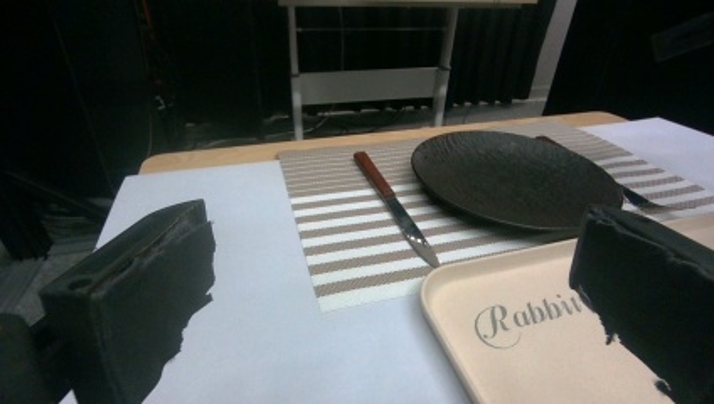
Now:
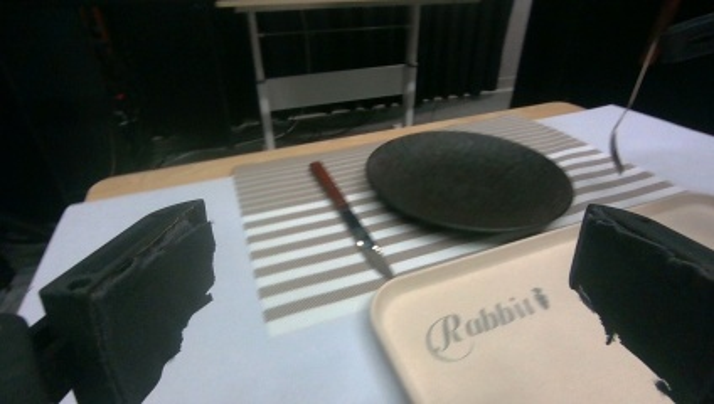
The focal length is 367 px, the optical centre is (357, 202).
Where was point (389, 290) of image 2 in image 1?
[437, 277]
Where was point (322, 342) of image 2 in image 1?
[372, 320]
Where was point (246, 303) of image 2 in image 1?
[297, 279]
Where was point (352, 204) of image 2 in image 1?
[397, 195]
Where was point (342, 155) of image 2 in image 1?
[385, 148]
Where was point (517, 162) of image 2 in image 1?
[562, 166]
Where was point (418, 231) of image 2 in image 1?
[463, 225]
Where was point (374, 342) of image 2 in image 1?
[423, 324]
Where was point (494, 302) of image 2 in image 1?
[540, 297]
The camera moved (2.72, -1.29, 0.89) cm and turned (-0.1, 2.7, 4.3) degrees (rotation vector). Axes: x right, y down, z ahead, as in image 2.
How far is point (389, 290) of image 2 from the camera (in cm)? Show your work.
Same point in image 1: (437, 277)
Lens distortion: small
Corrected for the turn = (437, 277) rotated by (0.1, -2.7, -4.3) degrees = (424, 270)
Shift in x = 424 - 389 = 35 px
Pixels from centre = 424 - 357 = 67 px
Depth = (focal length × move right - pixels from centre × move ahead) / shift = (367 × 2.72 - 67 × 0.89) / 35 = (998.24 - 59.63) / 35 = 938.61 / 35 = 26.8 cm
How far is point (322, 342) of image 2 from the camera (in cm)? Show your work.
Same point in image 1: (372, 320)
Lens distortion: small
Corrected for the turn = (372, 320) rotated by (0.1, -2.7, -4.3) degrees = (363, 318)
Shift in x = 363 - 322 = 41 px
Pixels from centre = 363 - 357 = 6 px
Depth = (focal length × move right - pixels from centre × move ahead) / shift = (367 × 2.72 - 6 × 0.89) / 41 = (998.24 - 5.34) / 41 = 992.9 / 41 = 24.2 cm
